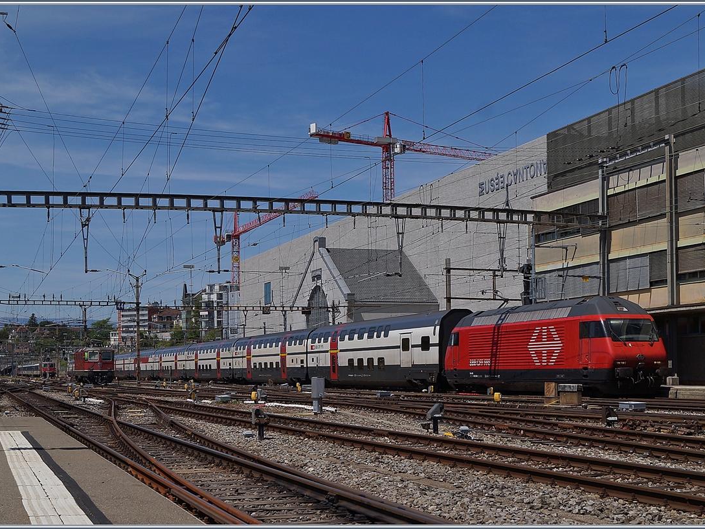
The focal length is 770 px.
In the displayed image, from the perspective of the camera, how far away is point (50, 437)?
60.3ft

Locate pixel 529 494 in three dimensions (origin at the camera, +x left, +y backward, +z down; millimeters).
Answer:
(-2333, -10148, 3035)

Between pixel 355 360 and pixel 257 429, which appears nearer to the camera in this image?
pixel 257 429

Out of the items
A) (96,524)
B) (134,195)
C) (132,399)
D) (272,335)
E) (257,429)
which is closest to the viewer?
(96,524)

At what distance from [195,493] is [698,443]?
889 cm

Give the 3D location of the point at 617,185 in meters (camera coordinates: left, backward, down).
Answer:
(-14.01, -40.61, -4.17)

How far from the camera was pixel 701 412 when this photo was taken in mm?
20859

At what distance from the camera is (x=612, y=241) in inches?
1612

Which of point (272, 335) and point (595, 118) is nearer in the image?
point (595, 118)

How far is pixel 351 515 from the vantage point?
891 cm

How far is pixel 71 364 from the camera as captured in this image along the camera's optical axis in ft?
259

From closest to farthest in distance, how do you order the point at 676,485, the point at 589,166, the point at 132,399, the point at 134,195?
the point at 676,485 < the point at 134,195 < the point at 132,399 < the point at 589,166

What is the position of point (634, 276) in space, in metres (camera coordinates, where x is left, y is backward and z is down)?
(-14.50, -39.55, 0.63)

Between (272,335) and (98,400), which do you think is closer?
(98,400)

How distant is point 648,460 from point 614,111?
33119 millimetres

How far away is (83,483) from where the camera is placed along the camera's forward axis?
35.5 ft

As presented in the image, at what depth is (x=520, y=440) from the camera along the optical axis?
1600 cm

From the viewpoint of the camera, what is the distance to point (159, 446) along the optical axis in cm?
1671

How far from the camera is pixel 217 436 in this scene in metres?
19.0

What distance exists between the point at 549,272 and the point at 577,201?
465 cm

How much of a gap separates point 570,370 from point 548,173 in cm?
2493

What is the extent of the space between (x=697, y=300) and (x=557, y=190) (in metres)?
12.7

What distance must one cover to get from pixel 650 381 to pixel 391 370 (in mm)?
12887
